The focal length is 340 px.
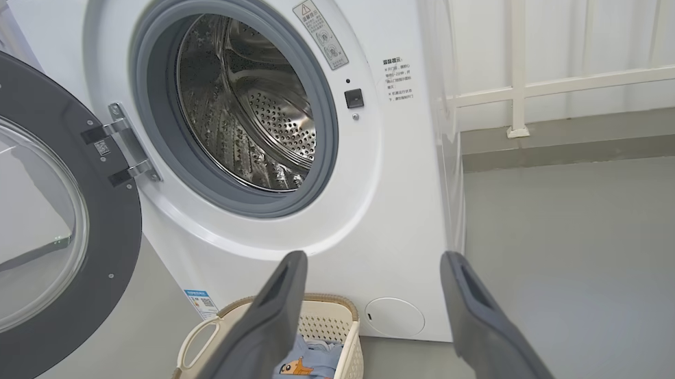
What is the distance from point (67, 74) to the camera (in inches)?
21.19

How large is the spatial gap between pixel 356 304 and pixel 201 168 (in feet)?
1.17

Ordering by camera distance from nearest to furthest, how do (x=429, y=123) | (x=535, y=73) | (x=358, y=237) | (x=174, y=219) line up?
(x=429, y=123)
(x=358, y=237)
(x=174, y=219)
(x=535, y=73)

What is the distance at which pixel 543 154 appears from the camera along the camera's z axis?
1043 millimetres

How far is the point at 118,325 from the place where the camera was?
905 mm

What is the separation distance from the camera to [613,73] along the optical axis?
3.202ft

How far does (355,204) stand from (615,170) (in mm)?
915

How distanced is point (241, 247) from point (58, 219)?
26.4 centimetres

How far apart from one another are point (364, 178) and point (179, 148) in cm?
32.6

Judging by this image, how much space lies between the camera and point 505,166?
43.29 inches

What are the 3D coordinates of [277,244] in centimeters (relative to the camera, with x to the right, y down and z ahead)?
(-10.6, 9.8, 59.8)

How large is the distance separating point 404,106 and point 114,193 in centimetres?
46.4

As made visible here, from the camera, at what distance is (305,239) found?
56.9cm

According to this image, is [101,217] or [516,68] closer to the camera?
[101,217]

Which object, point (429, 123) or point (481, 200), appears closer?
point (429, 123)

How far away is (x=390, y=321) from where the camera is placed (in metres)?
0.57

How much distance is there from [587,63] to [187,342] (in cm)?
128.8

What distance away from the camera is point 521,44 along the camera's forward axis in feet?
3.28

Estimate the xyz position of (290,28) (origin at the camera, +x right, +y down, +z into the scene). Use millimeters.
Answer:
(-55, -191, 412)

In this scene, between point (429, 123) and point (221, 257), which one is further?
point (221, 257)

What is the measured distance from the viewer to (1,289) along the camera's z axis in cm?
44.2

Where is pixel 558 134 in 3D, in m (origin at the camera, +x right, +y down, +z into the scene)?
(0.732, -0.185, 1.074)

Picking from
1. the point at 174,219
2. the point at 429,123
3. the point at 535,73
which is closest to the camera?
the point at 429,123
